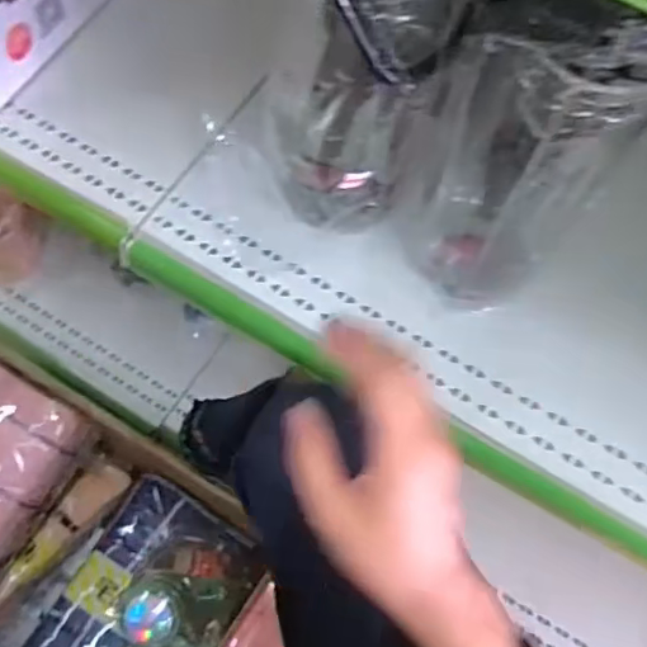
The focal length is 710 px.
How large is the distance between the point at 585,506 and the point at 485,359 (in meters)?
0.140

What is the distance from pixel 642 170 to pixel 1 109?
0.582 meters

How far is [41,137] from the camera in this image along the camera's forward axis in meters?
0.682

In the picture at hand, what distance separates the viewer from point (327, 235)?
640 millimetres

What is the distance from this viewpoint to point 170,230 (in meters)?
0.638

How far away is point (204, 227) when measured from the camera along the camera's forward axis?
2.111 feet

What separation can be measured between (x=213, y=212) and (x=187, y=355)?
37.4 centimetres

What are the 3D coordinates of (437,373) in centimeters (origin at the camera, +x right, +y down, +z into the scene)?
(9.2, 4.4, 59.6)

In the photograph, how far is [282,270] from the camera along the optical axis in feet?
2.064

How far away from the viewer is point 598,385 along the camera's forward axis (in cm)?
60.6

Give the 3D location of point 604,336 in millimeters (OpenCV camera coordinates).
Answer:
(236, 15, 630)

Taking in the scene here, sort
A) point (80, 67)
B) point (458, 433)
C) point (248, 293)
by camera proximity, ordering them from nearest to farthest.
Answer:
1. point (458, 433)
2. point (248, 293)
3. point (80, 67)

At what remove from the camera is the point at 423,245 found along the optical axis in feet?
2.056

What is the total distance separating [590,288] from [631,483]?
171 millimetres

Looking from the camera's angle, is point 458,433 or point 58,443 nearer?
point 458,433

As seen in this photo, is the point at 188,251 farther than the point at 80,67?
No

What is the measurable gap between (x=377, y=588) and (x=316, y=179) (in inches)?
12.78

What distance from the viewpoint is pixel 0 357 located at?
35.56 inches

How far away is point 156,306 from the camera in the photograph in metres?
1.000

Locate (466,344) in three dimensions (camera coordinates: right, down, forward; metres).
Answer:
(0.117, 0.021, 0.610)

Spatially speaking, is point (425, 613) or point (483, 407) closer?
point (425, 613)

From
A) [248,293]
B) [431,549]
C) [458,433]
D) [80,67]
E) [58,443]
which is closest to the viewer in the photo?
[431,549]

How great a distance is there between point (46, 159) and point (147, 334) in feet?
1.200
